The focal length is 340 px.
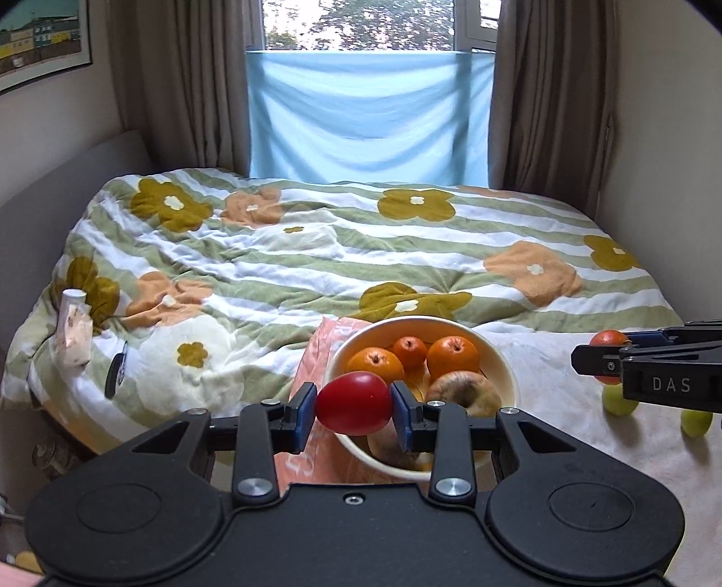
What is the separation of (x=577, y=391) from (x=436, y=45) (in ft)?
4.907

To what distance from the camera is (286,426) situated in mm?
107

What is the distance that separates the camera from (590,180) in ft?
3.793

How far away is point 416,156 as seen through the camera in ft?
4.688

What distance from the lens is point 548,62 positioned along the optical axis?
896 mm

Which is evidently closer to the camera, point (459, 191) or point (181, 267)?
point (181, 267)

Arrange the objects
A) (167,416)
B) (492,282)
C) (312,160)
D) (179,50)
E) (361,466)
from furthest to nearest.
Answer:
1. (312,160)
2. (179,50)
3. (492,282)
4. (167,416)
5. (361,466)

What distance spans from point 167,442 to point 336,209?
3.440ft

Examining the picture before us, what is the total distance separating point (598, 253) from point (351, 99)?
117.9cm

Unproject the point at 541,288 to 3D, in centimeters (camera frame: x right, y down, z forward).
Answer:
(47.9, -6.6, 76.3)

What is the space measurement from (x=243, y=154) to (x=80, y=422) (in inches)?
52.10

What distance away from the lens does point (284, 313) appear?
75.6 centimetres

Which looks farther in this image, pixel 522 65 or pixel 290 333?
pixel 522 65

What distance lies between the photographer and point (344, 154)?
56.89 inches

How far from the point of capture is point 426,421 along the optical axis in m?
0.110

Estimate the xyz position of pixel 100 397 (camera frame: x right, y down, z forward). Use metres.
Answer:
(-0.556, 0.183, 0.567)

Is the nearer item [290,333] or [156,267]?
[290,333]

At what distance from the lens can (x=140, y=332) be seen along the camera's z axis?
705 mm

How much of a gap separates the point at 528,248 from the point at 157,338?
1.013 m

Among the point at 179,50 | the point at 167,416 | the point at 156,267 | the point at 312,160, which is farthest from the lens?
the point at 312,160

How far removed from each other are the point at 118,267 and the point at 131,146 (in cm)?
77.2

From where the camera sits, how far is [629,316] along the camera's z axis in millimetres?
643

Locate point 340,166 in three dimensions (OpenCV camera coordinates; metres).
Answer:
(-0.065, -0.697, 1.480)
